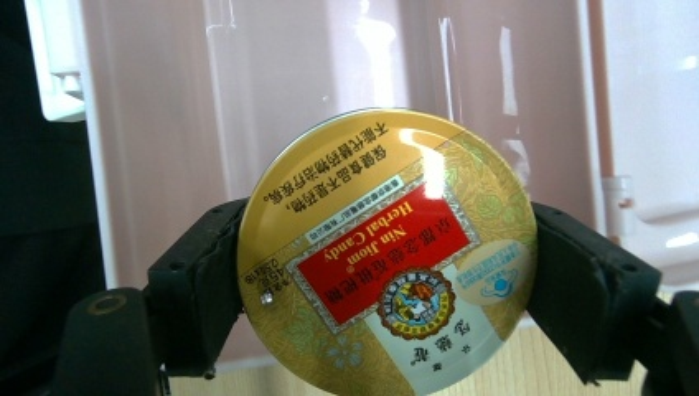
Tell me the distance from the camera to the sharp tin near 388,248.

0.074 m

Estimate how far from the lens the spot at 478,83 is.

0.240 m

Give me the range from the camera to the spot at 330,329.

0.076 m

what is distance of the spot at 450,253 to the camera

0.075 m

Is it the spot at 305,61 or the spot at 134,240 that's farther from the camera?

the spot at 305,61

